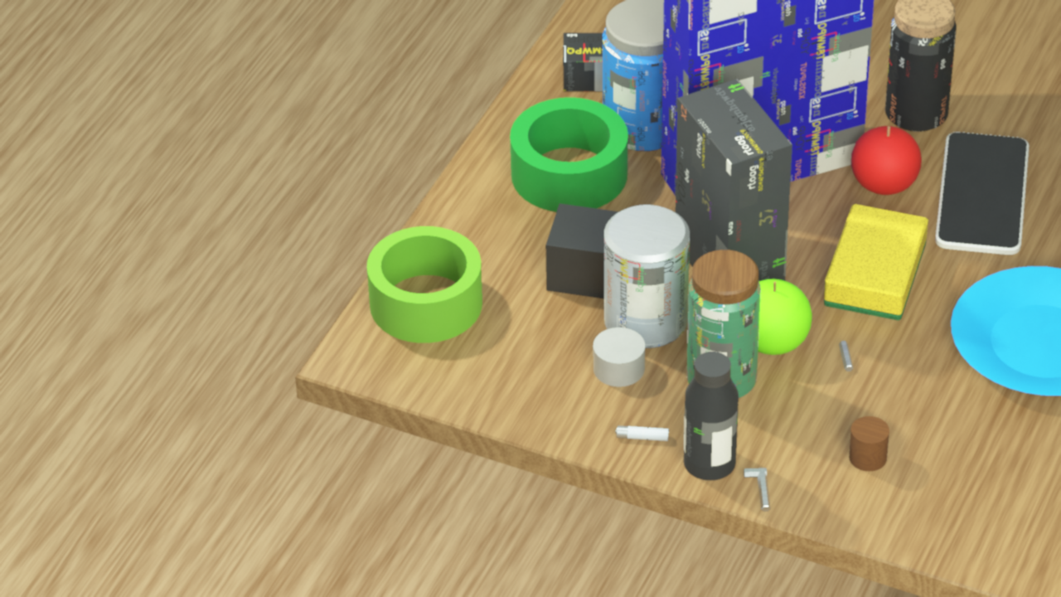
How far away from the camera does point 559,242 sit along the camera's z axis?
2.861m

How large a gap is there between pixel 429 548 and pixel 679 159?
1.014 m

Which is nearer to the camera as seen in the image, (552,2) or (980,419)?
(980,419)

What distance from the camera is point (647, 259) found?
2767 mm

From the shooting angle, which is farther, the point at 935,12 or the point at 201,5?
the point at 201,5

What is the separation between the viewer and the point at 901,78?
9.867 ft

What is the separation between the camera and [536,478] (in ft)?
12.584

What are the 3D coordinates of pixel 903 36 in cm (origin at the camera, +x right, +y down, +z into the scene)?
(34.4, -24.1, 297.8)

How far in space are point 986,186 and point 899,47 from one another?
0.151 m

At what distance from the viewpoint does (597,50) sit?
3086 mm

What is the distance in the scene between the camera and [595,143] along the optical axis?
9.927 ft

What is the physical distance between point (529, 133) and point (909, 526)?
1.835 ft

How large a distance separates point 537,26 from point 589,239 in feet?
5.359

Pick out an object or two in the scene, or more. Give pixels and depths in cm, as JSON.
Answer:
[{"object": "phone", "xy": [982, 193], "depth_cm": 297.2}, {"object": "jar", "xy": [635, 70], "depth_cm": 296.3}]

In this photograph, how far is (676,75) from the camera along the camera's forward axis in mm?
2891

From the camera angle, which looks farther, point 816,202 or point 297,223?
point 297,223

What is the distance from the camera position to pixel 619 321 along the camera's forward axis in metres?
2.826

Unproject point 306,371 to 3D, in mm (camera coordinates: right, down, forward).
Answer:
(-196, 63, 2828)
